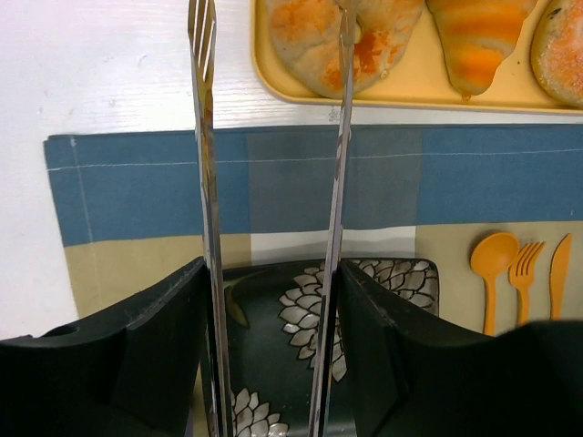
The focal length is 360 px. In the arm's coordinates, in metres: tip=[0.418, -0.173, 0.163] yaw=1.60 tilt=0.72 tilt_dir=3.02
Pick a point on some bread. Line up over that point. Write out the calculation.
Bread: at (557, 43)
Going straight down, the gripper lands at: (258, 215)
Error right in the image: about 0.209 m
Error up in the image: about 0.125 m
Image right, in the arm's axes = (cos(yaw), sin(yaw)) = (cos(1.60), sin(1.60)) = (-0.029, 1.000)
Image up, in the arm's axes = (-sin(yaw), cos(yaw)) = (-1.000, -0.029)
Move = error right * image right + error up * image up = 0.209 * (-0.029, 1.000) + 0.125 * (-1.000, -0.029) = (-0.131, 0.205) m
Target = tip + move = (0.418, -0.173) + (-0.131, 0.205) = (0.287, 0.032) m
Length of the move = sqrt((-0.131)^2 + 0.205^2) = 0.243 m
Lined up before moving (within 0.02 m)? 0.243 >= 0.02, so no
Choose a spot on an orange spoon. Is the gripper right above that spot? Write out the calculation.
Orange spoon: at (495, 252)
Going straight down, the gripper lands at: (258, 215)
Error right in the image: about 0.197 m
Error up in the image: about -0.032 m
Image right, in the arm's axes = (cos(yaw), sin(yaw)) = (cos(1.60), sin(1.60)) = (-0.029, 1.000)
Image up, in the arm's axes = (-sin(yaw), cos(yaw)) = (-1.000, -0.029)
Move = error right * image right + error up * image up = 0.197 * (-0.029, 1.000) + (-0.032) * (-1.000, -0.029) = (0.026, 0.198) m
Target = tip + move = (0.418, -0.173) + (0.026, 0.198) = (0.444, 0.025) m
Length of the move = sqrt(0.026^2 + 0.198^2) = 0.200 m
Lined up (within 0.02 m)? 0.200 >= 0.02, so no
